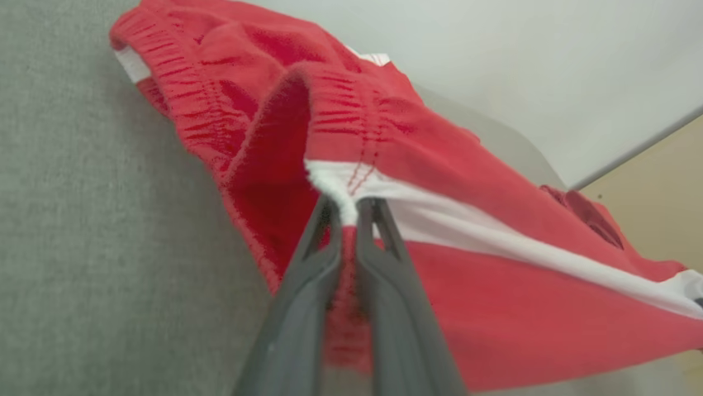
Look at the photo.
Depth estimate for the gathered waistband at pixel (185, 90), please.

I'd say 14.6cm.

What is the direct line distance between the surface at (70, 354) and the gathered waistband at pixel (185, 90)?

About 9.4cm.

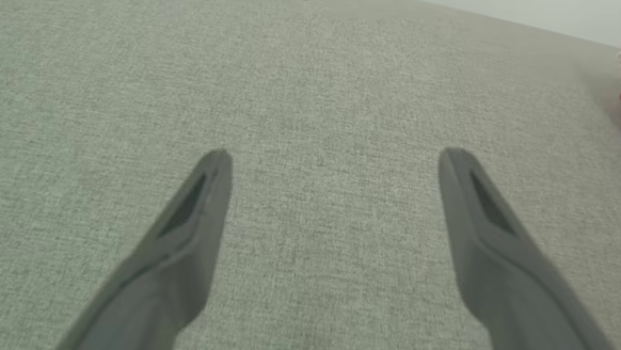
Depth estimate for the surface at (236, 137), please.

I'd say 24.8cm.

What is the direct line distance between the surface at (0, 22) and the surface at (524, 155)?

About 30.5cm.

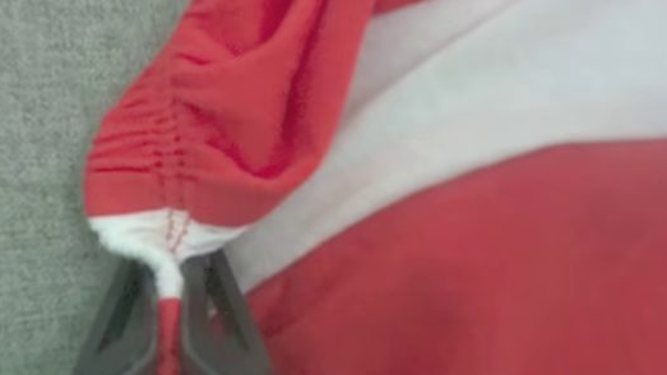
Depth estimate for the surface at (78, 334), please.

I'd say 8.8cm.

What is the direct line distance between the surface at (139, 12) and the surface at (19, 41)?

About 2.3cm.

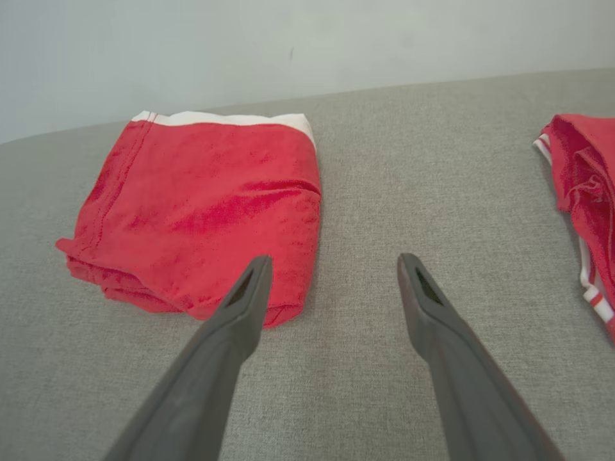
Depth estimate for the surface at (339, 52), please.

I'd say 50.6cm.

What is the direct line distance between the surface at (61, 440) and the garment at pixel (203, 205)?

About 17.1cm.

